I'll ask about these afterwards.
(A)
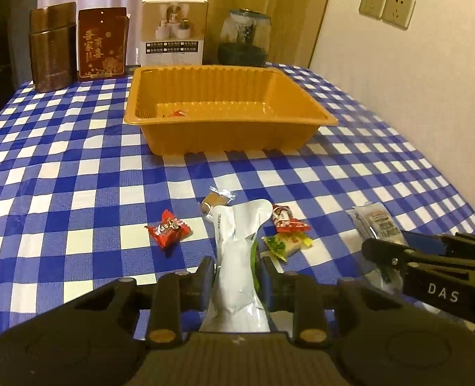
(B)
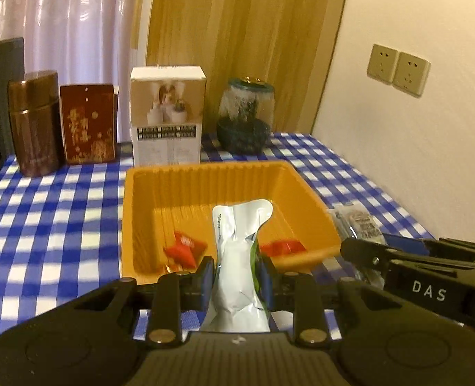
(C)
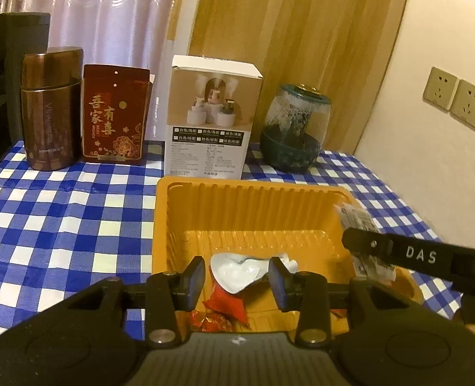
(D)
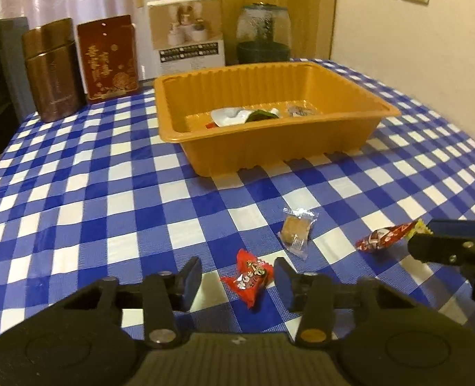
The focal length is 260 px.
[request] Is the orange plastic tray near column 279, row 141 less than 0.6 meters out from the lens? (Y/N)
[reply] Y
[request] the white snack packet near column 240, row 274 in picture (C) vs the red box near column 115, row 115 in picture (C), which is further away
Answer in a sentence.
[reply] The farther one is the red box.
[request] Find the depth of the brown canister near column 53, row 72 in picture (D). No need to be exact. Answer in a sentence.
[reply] That's 0.35 meters.
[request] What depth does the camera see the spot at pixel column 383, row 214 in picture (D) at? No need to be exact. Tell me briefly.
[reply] Somewhere near 0.22 meters.
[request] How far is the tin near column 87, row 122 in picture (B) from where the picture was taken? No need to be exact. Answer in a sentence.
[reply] The tin near column 87, row 122 in picture (B) sits about 0.42 meters away.
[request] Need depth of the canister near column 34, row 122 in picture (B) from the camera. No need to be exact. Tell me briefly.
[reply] About 0.35 meters from the camera.
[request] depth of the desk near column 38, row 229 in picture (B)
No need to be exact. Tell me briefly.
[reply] Maybe 0.30 meters.
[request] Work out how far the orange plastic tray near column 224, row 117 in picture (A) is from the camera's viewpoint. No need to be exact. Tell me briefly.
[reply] 0.29 meters or so.
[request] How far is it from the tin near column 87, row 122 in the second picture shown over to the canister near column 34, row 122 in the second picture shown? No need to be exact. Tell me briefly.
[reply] ~0.11 meters
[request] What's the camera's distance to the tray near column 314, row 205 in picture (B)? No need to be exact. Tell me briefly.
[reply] About 0.37 meters from the camera.
